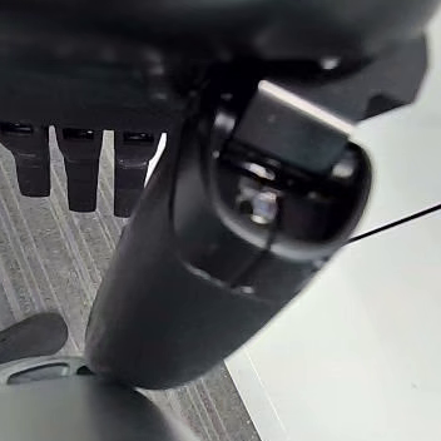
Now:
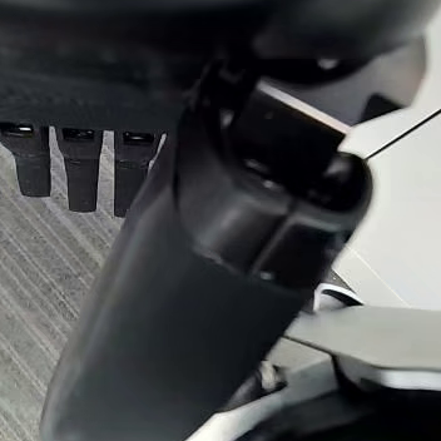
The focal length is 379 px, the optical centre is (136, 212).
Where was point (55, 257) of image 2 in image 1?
out of view
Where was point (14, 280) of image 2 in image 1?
out of view
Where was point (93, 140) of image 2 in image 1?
on the gripper
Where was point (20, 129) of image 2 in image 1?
on the gripper
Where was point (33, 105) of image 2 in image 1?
on the gripper
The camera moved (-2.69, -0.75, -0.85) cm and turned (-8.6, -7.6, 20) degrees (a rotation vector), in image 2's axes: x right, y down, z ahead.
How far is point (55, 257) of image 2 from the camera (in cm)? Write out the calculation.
In image 1: out of view, so can't triangulate
Estimated depth ≈ 63.9 cm
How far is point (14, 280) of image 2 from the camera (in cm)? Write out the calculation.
In image 1: out of view, so can't triangulate
Estimated depth ≈ 63.2 cm
